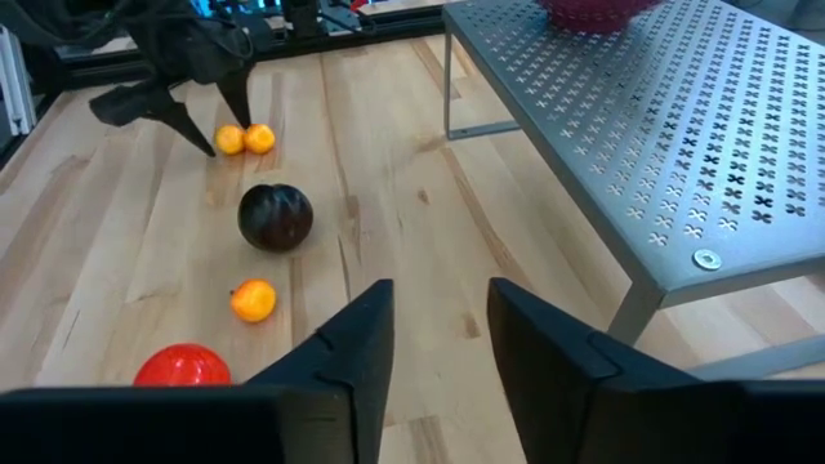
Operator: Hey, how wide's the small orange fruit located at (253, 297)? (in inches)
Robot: 1.2 in
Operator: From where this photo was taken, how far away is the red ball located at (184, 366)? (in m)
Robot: 0.247 m
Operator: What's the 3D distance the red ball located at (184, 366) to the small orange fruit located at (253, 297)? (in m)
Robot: 0.068 m
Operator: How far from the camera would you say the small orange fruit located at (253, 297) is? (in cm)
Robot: 30.2 cm
